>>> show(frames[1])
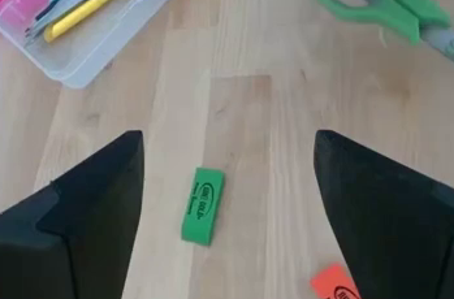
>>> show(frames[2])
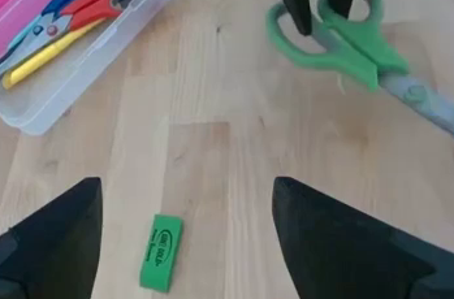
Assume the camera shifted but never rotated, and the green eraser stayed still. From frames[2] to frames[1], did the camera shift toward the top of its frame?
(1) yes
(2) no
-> (2) no
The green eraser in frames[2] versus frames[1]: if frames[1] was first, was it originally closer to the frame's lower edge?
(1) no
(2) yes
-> (1) no
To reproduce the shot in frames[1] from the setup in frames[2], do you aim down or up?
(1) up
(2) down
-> (2) down
